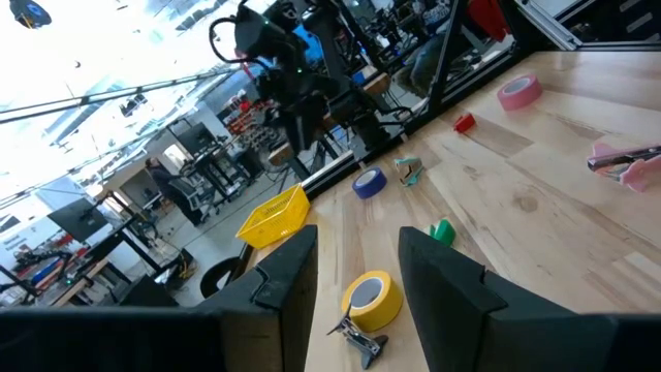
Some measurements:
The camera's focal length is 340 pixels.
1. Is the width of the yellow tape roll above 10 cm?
Nope
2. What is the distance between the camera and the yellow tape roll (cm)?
About 35.0 cm
